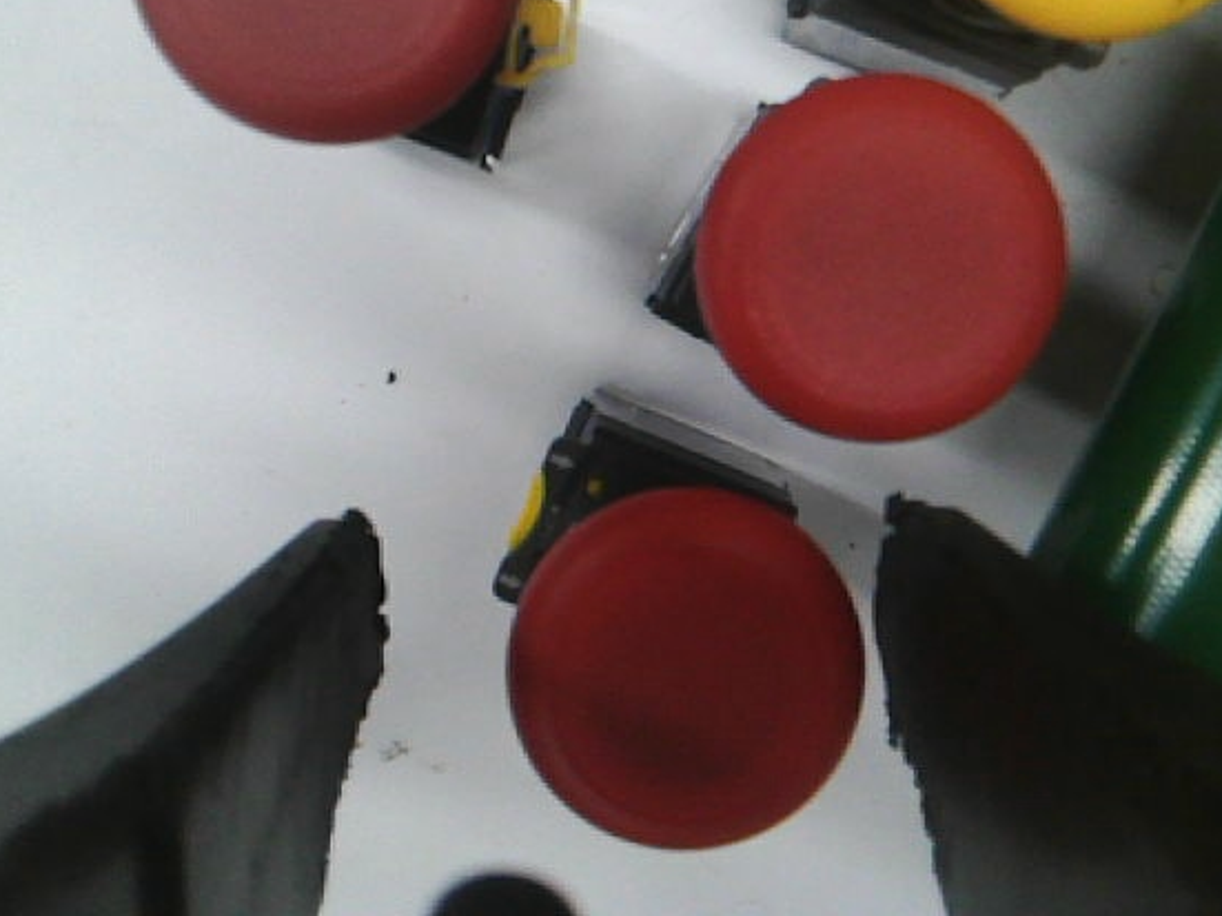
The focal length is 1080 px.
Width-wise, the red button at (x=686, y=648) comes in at 0.04 meters.
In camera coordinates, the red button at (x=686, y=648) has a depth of 0.11 meters.
